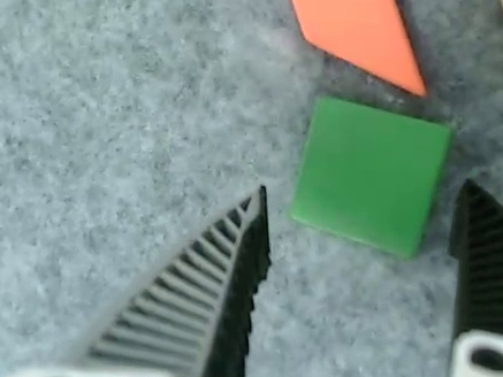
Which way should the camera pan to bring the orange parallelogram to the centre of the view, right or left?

Right.

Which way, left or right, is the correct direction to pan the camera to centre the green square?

Right.

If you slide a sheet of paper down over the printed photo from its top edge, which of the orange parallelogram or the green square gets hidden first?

The orange parallelogram.

